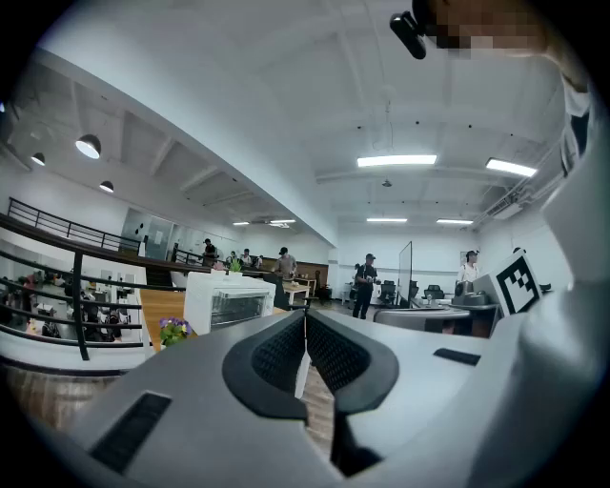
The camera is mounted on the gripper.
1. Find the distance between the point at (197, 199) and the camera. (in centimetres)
~500.7 cm
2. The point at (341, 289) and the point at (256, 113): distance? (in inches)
~221.0 in
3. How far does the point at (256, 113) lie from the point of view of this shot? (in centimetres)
~154.0 cm
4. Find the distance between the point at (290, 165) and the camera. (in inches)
~97.3 in
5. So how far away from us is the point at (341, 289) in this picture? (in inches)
~208.0 in
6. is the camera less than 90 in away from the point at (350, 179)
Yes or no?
no
